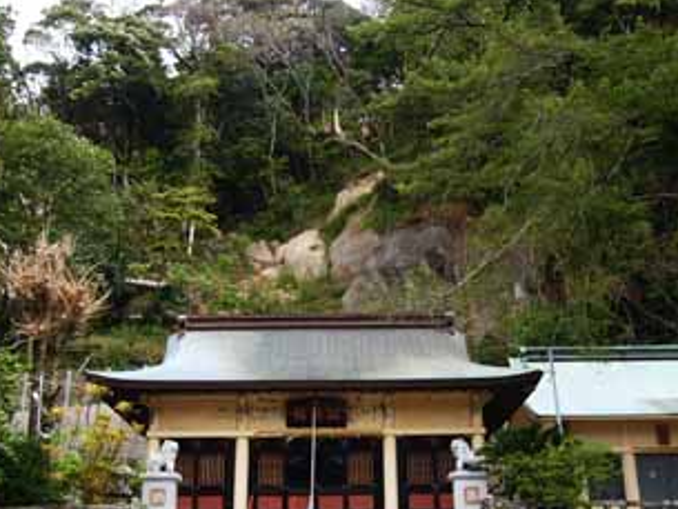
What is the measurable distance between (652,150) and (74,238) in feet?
68.1

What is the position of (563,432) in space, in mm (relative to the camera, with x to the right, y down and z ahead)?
(5191, 4127, 18914)

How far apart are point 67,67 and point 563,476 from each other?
37304 millimetres

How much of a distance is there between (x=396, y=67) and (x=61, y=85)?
18219 mm

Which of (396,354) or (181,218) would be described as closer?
(396,354)

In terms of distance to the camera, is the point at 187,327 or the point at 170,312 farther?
the point at 170,312

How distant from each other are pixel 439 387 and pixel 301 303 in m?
17.0

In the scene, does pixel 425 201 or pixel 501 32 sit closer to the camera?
pixel 501 32

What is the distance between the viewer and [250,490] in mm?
18942

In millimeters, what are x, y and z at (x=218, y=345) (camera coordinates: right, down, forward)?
(-3098, 2342, 20712)

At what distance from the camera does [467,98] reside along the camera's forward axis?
23.4 metres

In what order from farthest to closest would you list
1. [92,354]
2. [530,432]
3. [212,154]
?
1. [212,154]
2. [92,354]
3. [530,432]

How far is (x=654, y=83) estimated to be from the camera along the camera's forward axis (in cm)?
1878

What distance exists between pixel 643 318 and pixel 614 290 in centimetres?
268

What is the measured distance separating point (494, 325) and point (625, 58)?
1300cm

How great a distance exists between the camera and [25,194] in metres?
31.4

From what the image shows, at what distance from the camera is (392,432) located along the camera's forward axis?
61.9 feet

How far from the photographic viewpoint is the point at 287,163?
45048 millimetres

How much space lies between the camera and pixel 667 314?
3031cm

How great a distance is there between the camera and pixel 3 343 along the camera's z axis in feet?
98.9

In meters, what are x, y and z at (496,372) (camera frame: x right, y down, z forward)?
(3.55, 2.66, 18.40)

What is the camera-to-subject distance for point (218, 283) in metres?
34.4

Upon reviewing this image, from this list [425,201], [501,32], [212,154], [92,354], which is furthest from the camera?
[212,154]
